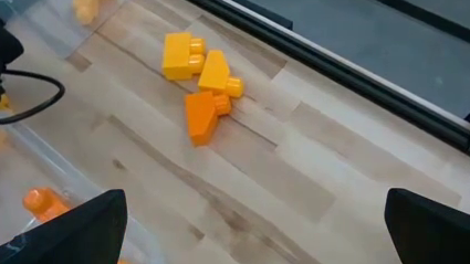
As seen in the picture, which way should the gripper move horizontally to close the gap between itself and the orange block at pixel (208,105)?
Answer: left
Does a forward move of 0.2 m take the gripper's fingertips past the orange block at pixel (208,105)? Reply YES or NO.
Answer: NO
